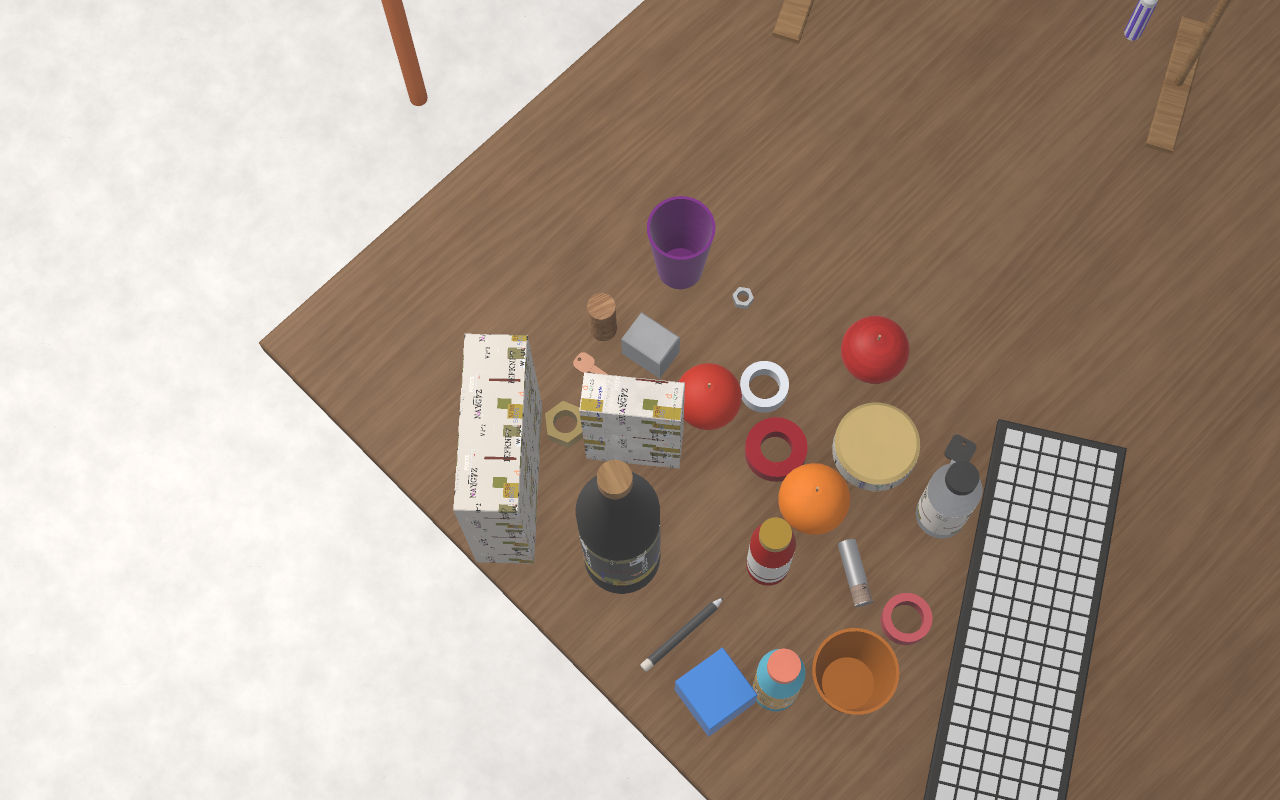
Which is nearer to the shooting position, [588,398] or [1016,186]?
[588,398]

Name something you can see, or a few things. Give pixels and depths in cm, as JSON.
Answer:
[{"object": "box", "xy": [632, 419], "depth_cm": 169.6}, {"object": "bottle", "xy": [771, 552], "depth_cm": 169.7}]

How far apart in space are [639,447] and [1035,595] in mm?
413

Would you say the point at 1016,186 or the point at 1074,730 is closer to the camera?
the point at 1074,730

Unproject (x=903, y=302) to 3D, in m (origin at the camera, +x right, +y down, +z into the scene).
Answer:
(0.273, -0.101, 1.893)

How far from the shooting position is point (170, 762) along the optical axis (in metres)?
2.515

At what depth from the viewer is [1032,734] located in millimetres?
1740

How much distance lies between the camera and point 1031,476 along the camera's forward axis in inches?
71.54

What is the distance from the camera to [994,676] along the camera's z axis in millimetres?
1758

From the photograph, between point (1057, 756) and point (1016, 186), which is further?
point (1016, 186)

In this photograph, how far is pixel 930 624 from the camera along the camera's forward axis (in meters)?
1.771

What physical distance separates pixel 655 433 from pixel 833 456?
20.9 centimetres

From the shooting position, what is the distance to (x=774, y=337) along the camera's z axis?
1883 mm

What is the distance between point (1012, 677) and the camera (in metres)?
1.760

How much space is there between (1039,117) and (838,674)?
2.107 ft

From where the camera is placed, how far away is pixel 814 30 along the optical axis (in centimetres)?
199.0

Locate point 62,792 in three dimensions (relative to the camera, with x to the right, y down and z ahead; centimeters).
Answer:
(-79.3, 53.9, 250.5)

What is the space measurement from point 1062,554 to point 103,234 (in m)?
1.608
